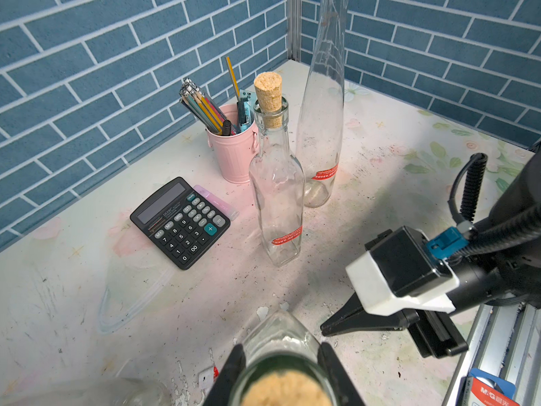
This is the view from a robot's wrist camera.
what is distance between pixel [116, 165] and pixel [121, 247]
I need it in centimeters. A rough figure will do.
22 centimeters.
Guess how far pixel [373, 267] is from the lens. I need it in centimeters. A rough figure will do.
14 centimeters.
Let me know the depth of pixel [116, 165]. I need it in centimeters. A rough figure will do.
56 centimeters.
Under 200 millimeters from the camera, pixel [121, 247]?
No.
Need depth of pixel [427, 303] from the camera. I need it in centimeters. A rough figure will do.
15 centimeters.
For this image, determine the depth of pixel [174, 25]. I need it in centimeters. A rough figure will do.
52 centimeters.
